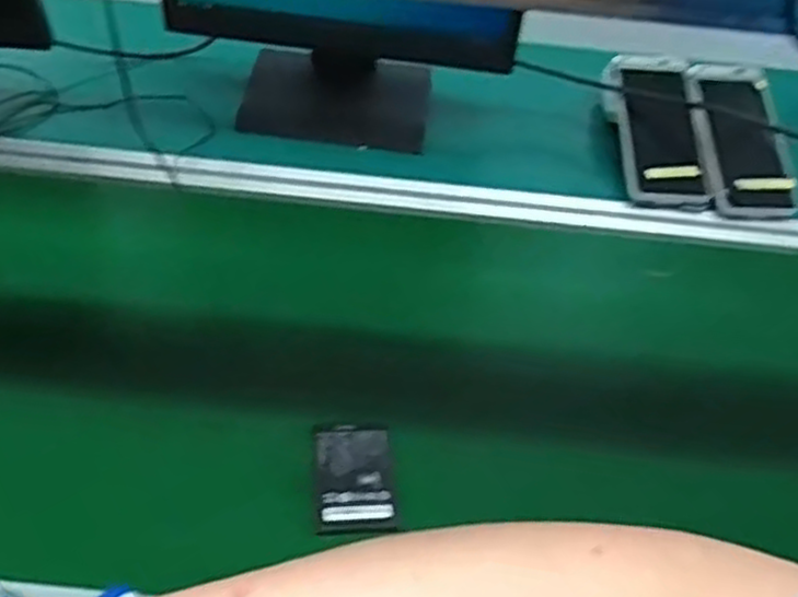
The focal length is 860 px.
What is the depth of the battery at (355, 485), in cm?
63.0
